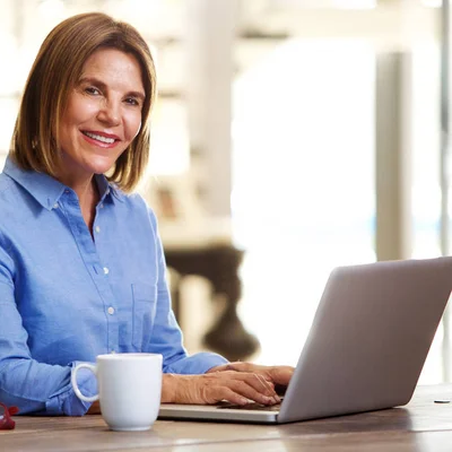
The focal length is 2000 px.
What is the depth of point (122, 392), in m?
2.71
